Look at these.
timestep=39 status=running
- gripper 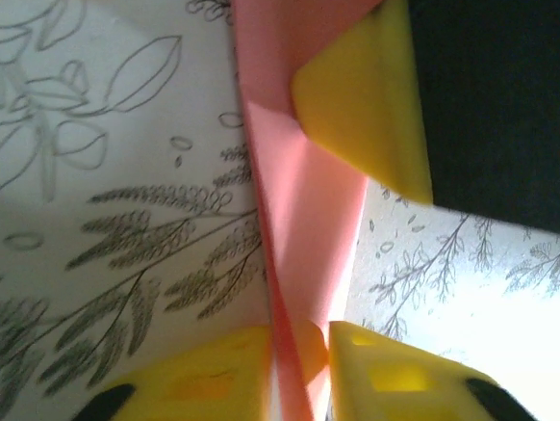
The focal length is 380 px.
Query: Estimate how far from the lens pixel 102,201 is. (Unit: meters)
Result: Around 0.076m.
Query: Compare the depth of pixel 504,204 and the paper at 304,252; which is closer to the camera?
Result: That would be pixel 504,204.
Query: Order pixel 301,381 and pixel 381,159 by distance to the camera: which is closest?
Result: That's pixel 381,159.
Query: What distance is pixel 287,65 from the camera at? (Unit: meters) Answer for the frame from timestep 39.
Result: Maybe 0.088m.
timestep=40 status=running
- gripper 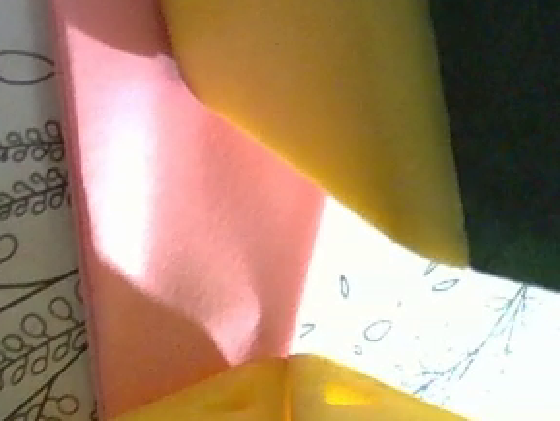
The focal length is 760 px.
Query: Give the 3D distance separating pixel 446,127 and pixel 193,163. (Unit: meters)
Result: That's roughly 0.038m.
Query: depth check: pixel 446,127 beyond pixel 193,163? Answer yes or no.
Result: no
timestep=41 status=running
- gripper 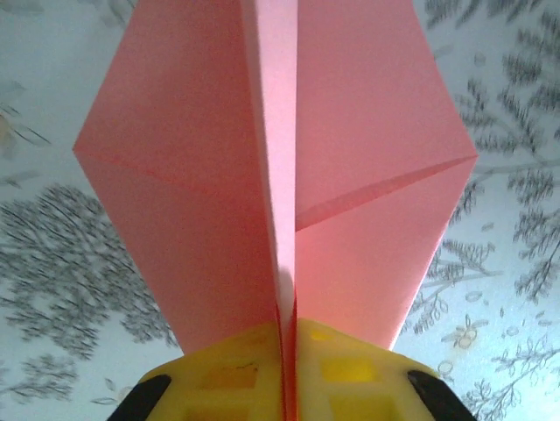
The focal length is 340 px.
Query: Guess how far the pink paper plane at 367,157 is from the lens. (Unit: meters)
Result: It's 0.094m away.
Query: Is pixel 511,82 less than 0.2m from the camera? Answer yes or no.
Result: yes
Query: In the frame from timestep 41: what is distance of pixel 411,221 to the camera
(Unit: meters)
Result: Roughly 0.095m.
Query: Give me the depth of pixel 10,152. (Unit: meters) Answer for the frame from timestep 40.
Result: Estimated at 0.075m.
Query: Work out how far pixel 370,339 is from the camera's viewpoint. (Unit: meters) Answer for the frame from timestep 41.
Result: Close to 0.102m.
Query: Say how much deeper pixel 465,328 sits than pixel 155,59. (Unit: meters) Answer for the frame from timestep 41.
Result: by 0.041m
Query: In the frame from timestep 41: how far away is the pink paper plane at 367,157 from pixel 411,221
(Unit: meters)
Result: That's roughly 0.021m.
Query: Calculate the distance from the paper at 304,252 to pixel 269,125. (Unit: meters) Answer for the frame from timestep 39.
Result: I get 0.034m.
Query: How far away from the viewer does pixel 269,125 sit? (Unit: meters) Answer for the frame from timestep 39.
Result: The camera is 0.089m from pixel 269,125.
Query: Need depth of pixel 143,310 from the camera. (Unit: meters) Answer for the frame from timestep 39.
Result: 0.083m.
